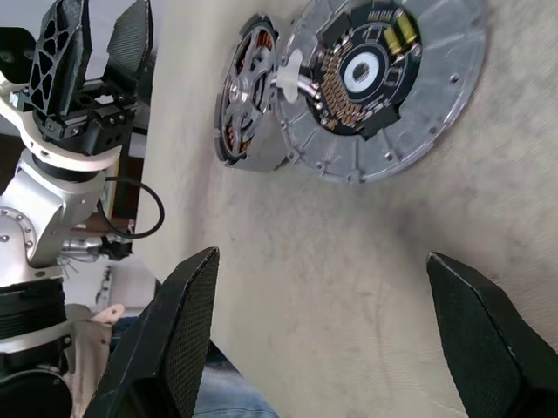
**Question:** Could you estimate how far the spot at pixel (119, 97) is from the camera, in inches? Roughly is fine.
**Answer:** 9

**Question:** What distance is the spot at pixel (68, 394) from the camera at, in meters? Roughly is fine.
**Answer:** 0.26

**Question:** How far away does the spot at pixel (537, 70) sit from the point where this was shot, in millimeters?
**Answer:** 101

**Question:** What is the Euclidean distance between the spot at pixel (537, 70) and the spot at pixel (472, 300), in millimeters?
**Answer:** 73

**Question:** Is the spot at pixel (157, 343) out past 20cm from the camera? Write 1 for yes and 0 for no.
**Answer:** 0

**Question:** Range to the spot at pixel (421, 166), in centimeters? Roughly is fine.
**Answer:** 13

